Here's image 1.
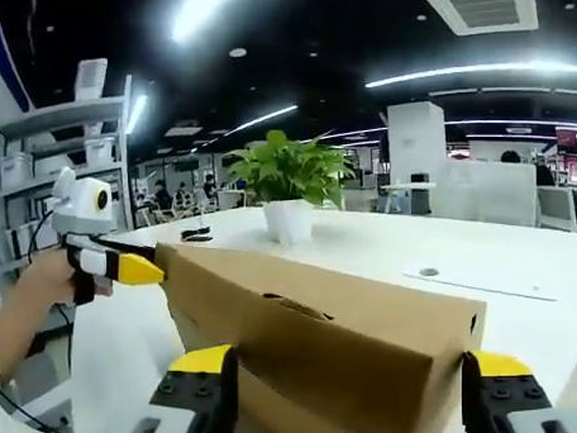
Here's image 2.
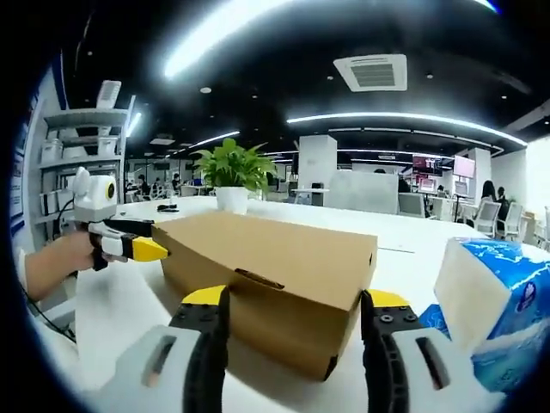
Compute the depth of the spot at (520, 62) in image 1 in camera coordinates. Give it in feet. The range from the camera to the spot at (520, 62) in image 1 is 6.7 feet.
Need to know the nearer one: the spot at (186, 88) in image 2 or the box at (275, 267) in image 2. Out of the spot at (186, 88) in image 2 and the box at (275, 267) in image 2, closest to the camera is the box at (275, 267) in image 2.
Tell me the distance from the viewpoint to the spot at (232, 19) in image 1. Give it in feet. The depth of the spot at (232, 19) in image 1 is 7.3 feet.
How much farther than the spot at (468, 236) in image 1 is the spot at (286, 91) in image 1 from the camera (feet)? Compared with the spot at (468, 236) in image 1, the spot at (286, 91) in image 1 is farther from the lens by 12.2 feet.
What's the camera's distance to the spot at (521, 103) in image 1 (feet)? Seen from the camera, the spot at (521, 103) in image 1 lies at a depth of 11.4 feet.
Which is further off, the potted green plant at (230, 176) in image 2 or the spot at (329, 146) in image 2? Between the potted green plant at (230, 176) in image 2 and the spot at (329, 146) in image 2, the object deeper in the scene is the spot at (329, 146) in image 2.
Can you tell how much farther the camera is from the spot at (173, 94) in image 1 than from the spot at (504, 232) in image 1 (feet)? The depth of the spot at (173, 94) in image 1 exceeds that of the spot at (504, 232) in image 1 by 10.6 feet.
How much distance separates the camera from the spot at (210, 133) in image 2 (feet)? From the lens, the spot at (210, 133) in image 2 is about 16.0 feet away.
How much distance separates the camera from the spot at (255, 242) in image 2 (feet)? The estimated depth of the spot at (255, 242) in image 2 from the camera is 0.5 feet.
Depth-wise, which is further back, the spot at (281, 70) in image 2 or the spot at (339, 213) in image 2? Of the pair the spot at (281, 70) in image 2 and the spot at (339, 213) in image 2, the one farther out is the spot at (281, 70) in image 2.
